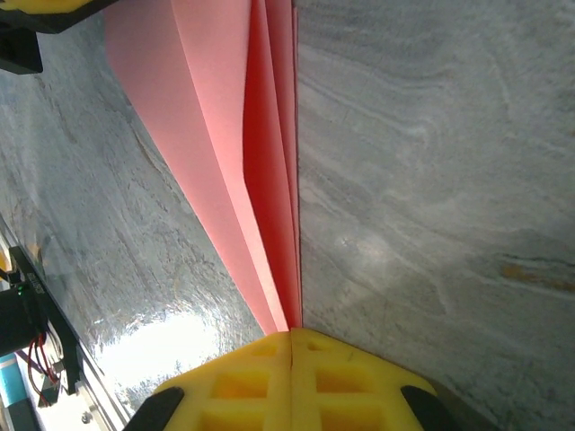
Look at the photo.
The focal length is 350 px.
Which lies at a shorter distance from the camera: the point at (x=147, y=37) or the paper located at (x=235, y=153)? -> paper located at (x=235, y=153)
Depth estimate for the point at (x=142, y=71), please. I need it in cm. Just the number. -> 13
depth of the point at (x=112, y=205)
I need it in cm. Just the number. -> 17
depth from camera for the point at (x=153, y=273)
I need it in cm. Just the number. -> 15
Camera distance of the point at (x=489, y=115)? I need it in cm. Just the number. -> 5
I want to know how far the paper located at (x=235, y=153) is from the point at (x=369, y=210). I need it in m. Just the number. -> 0.04
